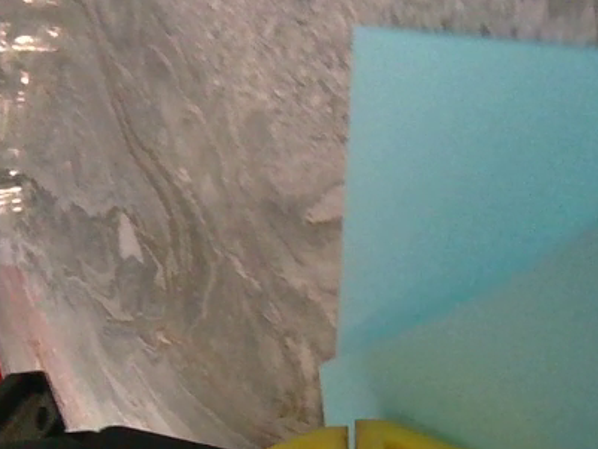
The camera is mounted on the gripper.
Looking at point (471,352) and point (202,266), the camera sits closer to point (471,352).
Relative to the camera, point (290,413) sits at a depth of 0.140 meters.
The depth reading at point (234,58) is 0.134 meters.
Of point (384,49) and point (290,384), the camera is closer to point (384,49).
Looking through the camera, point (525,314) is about 0.078 meters away.
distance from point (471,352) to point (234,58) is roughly 0.085 meters
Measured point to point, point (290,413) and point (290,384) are 0.008 meters apart.
